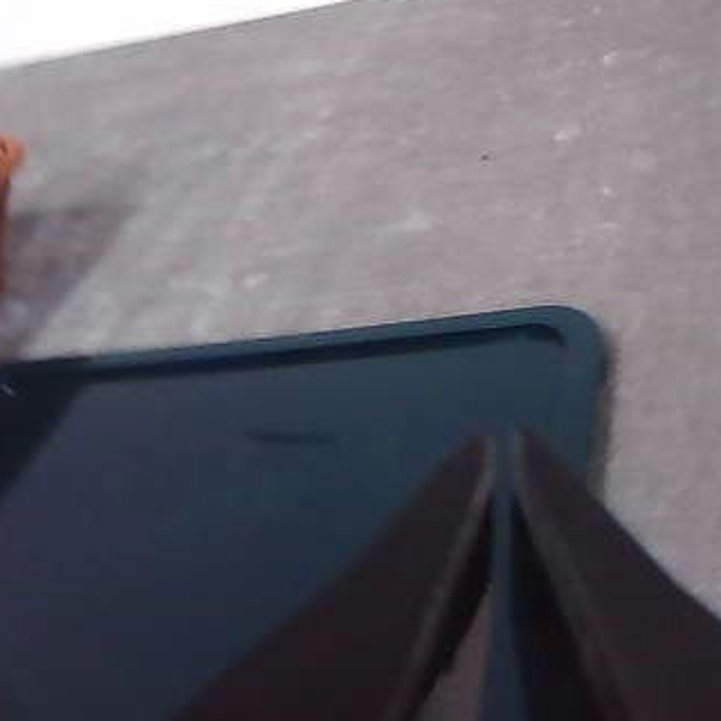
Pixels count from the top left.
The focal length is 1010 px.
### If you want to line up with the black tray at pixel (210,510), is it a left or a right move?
left

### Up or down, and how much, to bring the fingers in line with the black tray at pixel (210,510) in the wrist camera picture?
down: 12.7 centimetres

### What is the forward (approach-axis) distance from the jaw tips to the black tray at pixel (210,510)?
15.7 centimetres

